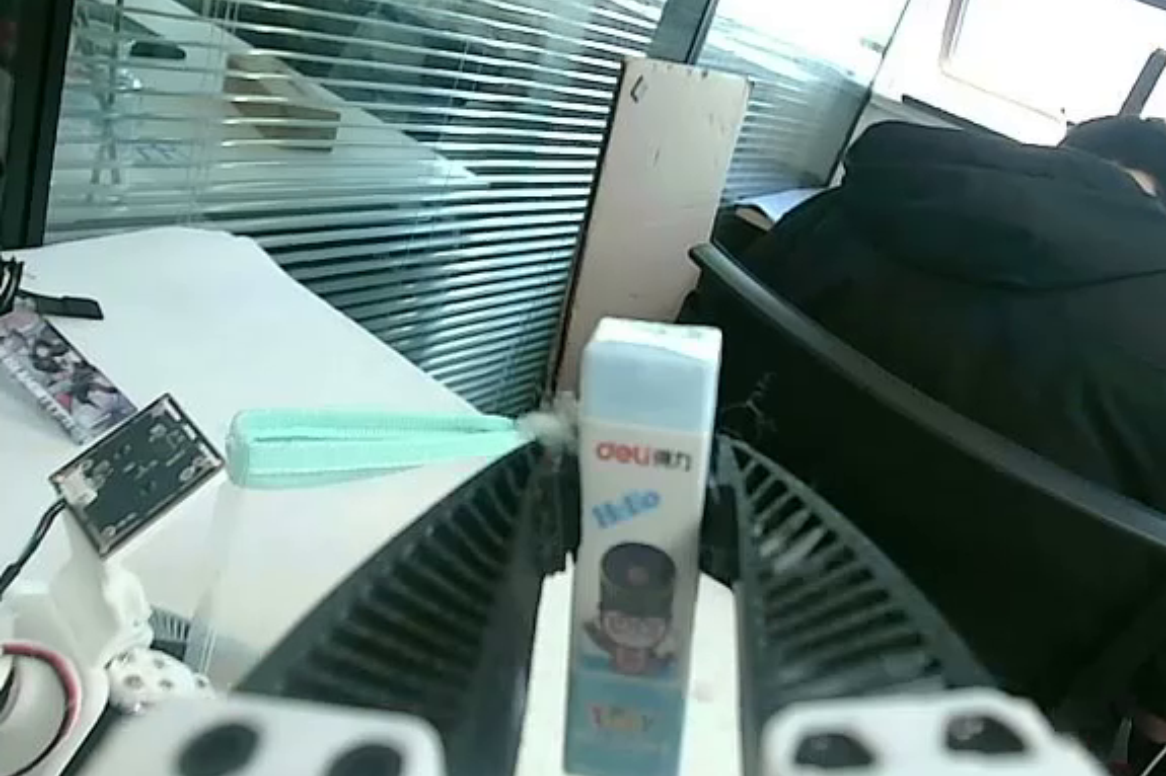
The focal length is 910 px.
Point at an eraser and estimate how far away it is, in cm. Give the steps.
Position in the image: (639, 533)
Endpoints: (578, 548), (697, 559)
Size in pixels = sqrt((697 - 578)**2 + (559 - 548)**2) = 120 px
Physical size ~ 1.7 cm
Depth = focal length * physical size / size in pixels = 910 * 1.7 / 120 = 12.9 cm
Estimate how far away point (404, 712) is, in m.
0.083
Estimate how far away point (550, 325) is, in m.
1.477
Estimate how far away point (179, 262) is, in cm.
79.3
